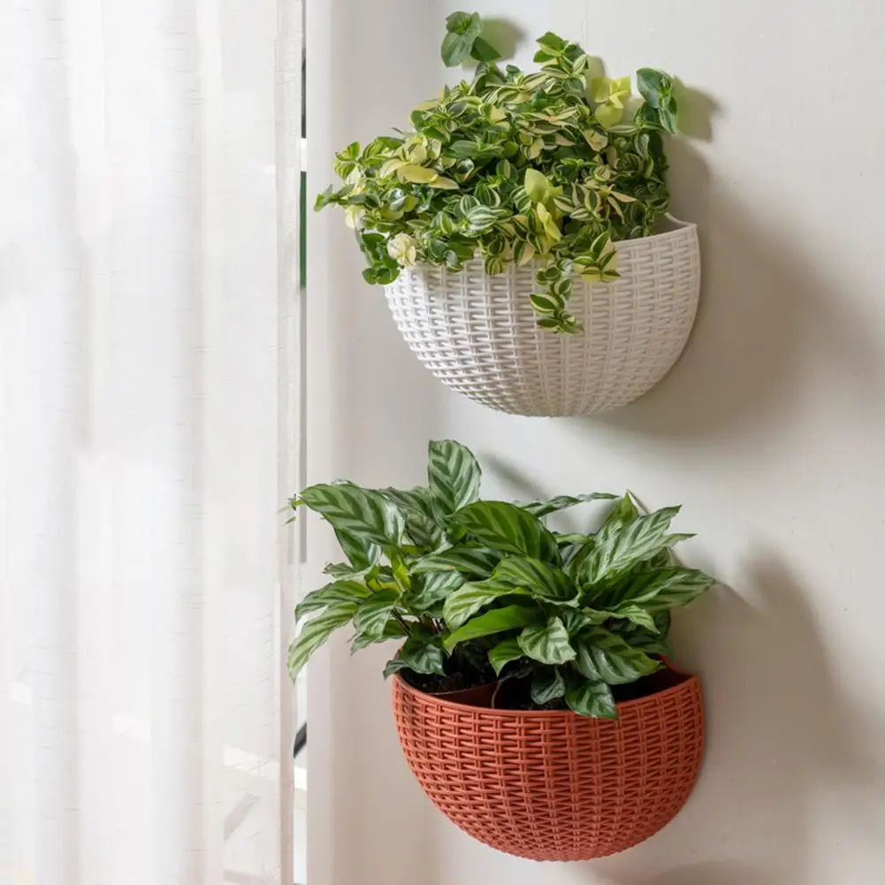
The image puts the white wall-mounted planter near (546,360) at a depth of 107.2 centimeters.
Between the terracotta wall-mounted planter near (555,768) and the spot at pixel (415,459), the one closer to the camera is the terracotta wall-mounted planter near (555,768).
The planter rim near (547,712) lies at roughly 106.8 centimeters from the camera.
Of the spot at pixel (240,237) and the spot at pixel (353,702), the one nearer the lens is the spot at pixel (240,237).
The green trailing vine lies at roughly 105.4 centimeters from the camera.
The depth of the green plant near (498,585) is 105.2 centimeters.
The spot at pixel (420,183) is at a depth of 105.9 centimeters.
